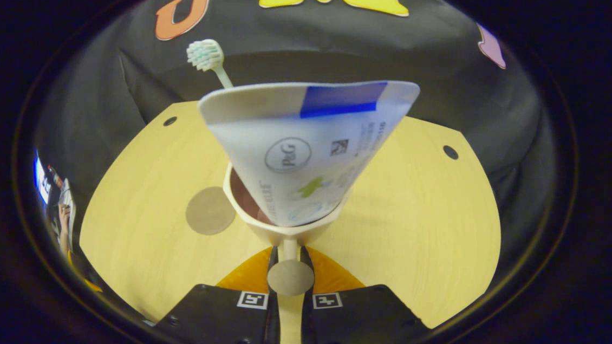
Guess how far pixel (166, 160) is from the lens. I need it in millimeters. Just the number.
280
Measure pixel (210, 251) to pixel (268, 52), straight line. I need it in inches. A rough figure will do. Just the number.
19
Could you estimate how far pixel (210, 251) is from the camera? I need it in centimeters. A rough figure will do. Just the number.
18
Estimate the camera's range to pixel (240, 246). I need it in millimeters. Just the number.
189
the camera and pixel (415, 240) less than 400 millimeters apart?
yep
